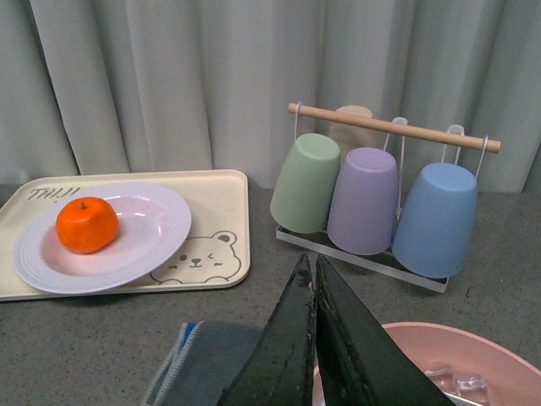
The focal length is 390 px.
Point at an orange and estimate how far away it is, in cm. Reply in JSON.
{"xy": [87, 223], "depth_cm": 49.0}
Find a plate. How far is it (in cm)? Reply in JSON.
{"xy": [154, 213], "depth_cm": 58.0}
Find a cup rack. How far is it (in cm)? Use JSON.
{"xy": [382, 264], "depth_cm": 48.8}
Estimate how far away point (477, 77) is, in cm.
58.0
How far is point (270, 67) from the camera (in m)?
0.557
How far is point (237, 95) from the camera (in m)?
0.596
